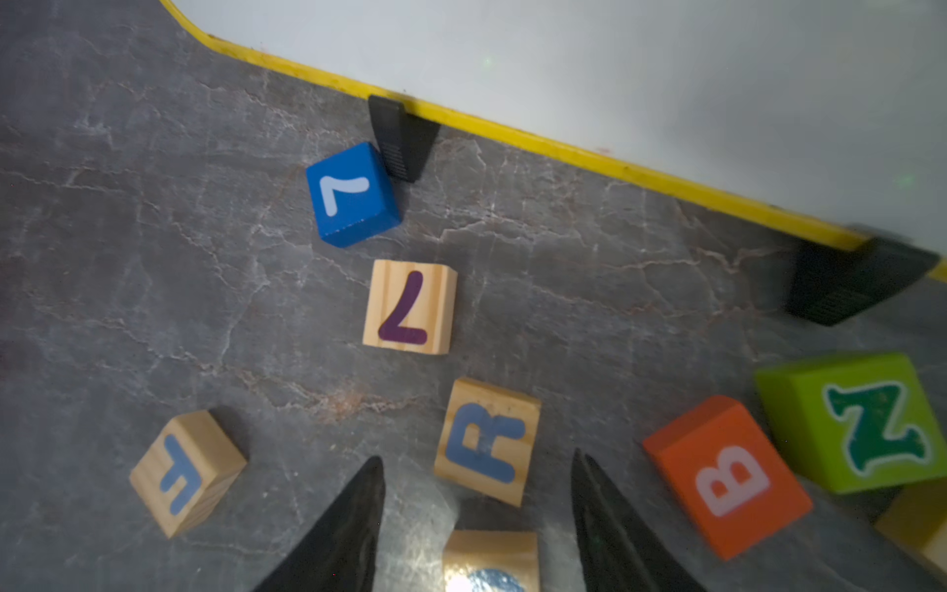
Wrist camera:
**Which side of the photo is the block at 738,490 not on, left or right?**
left

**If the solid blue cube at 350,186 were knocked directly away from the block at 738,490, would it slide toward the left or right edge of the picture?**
left

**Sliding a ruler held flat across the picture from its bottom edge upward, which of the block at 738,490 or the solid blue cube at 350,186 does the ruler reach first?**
the block

